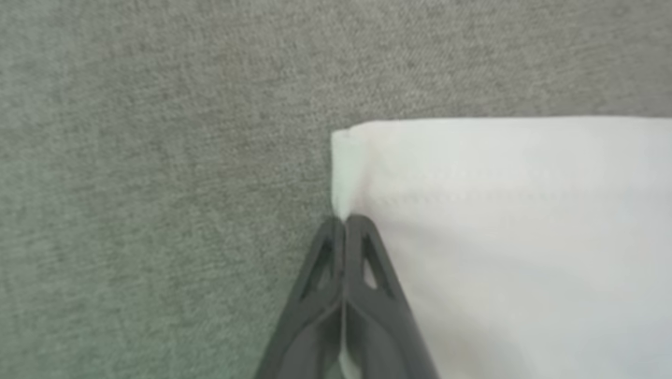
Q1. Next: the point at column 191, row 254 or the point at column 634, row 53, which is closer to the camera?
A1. The point at column 191, row 254.

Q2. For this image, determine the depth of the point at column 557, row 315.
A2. 103 millimeters.

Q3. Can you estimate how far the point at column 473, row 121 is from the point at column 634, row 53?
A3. 48 millimeters.

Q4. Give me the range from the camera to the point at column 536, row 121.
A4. 109 millimeters.

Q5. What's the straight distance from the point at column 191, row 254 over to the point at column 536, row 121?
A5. 85 millimeters.

